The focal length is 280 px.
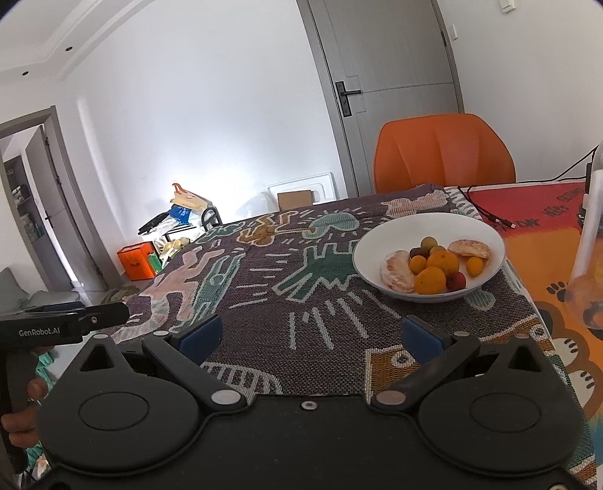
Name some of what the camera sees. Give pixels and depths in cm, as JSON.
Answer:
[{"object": "patterned cloth", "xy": [264, 294], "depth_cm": 41.2}, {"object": "white bowl", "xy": [490, 241], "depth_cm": 31.8}]

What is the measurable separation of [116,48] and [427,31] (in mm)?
2418

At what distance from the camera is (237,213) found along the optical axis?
203.0 cm

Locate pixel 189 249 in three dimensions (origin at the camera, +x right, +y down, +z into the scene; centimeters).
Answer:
(-30.2, -0.1, 66.5)

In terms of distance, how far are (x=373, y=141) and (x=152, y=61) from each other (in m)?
1.787

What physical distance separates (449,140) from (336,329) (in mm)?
762

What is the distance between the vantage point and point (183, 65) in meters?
1.553

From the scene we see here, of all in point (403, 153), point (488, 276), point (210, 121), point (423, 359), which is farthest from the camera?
point (210, 121)

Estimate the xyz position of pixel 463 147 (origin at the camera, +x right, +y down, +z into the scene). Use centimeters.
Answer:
(48.7, -32.4, 75.4)

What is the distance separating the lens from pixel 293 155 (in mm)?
1790

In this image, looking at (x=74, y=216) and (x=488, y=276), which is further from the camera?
(x=74, y=216)

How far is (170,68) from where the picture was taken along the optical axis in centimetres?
157.1

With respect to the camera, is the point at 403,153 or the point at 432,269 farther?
the point at 403,153

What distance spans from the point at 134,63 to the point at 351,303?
2462 mm

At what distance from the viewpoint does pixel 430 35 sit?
1.239 metres

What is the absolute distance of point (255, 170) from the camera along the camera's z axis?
6.165 feet

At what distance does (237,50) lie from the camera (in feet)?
4.850

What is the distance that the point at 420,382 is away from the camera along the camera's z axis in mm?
61
